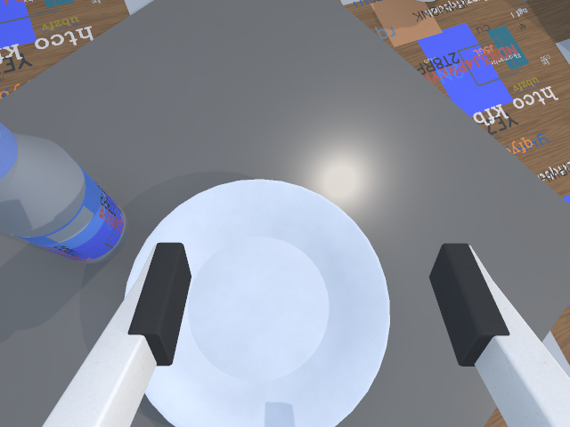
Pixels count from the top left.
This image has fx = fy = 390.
* **tool tip to the plate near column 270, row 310 along axis (centimetres):** 7
* **gripper advance needed to reach the bottle near column 56, row 201 (centimetres):** 5
* **the plate left-right offset from the jaws (centimetres):** left 2
